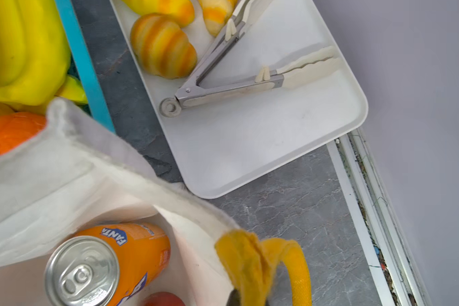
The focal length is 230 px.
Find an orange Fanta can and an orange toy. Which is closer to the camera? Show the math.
Orange Fanta can: at (101, 267), depth ≈ 14.0 cm
Orange toy: at (13, 128), depth ≈ 22.8 cm
Compare the depths: 14.0 < 22.8
Closer: orange Fanta can
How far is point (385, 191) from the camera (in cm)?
35.4
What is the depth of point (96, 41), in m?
0.321
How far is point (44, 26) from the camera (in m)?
0.236
